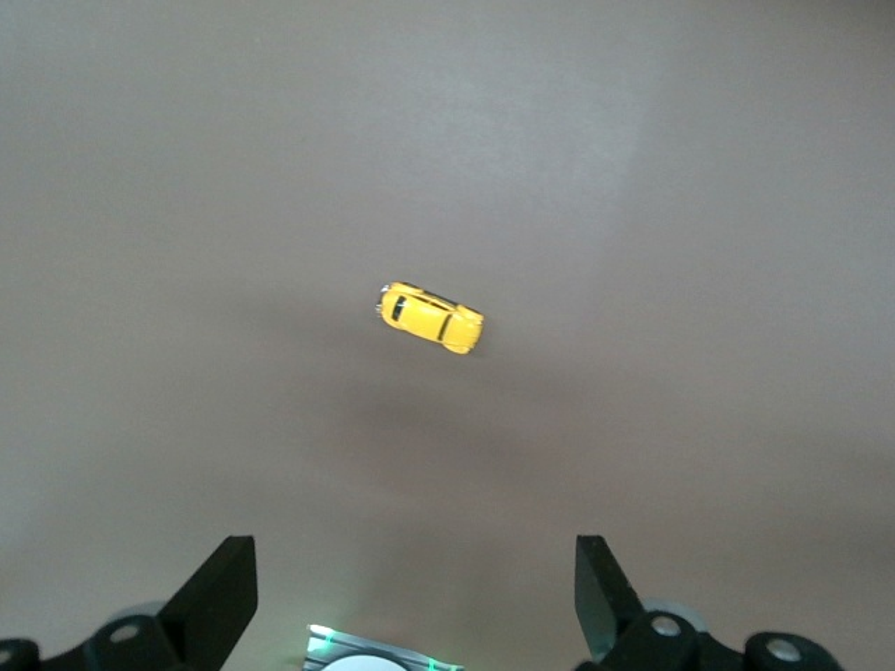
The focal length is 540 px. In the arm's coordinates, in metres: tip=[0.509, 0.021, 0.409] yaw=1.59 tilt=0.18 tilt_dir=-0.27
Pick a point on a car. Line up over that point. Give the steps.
Car: pixel (431, 319)
Going straight down, the gripper lands at: (461, 298)
Gap right in the image ≈ -0.029 m
Gap up in the image ≈ -0.014 m
Image right, in the arm's axes = (cos(yaw), sin(yaw)) = (cos(1.59), sin(1.59)) = (-0.019, 1.000)
Image up, in the arm's axes = (-sin(yaw), cos(yaw)) = (-1.000, -0.019)
Move = gap right · image right + gap up · image up = -0.029 · (-0.019, 1.000) + (-0.014) · (-1.000, -0.019) = (0.015, -0.029) m
Target = tip + move = (0.509, 0.021) + (0.015, -0.029) = (0.524, -0.008) m
Length of the move = √(0.015² + (-0.029)²) = 0.033 m
Lined up before moving (within 0.02 m)? 0.033 ≥ 0.02, so no
